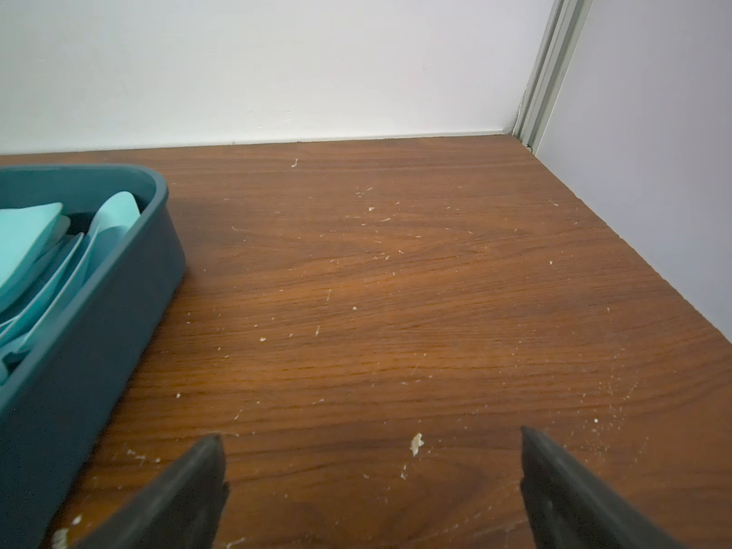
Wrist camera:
<question>How far away from the viewer does the teal box at pixel (x=91, y=341) sit? No need to be exact. Reply in plain English.</question>
<answer>0.16m, roughly.</answer>
<question>Point (x=168, y=260) — depth? No need to be exact. Reply in plain English.</question>
<answer>Roughly 0.21m.</answer>
<question>how about point (x=295, y=454), is it farther than 0.4m from the camera</question>
<answer>no</answer>
<question>Looking at this photo, what's the depth of point (x=645, y=235)? No need to be exact. Reply in plain English.</question>
<answer>It's roughly 0.37m from the lens.</answer>
<question>Say whether point (x=356, y=258) is located less than 0.5m from the camera that shot this.</question>
<answer>yes</answer>
<question>Straight-line distance, the teal box at pixel (x=91, y=341) to point (x=356, y=258)? No need to be exact. Reply in plain English.</question>
<answer>Just about 0.20m.</answer>
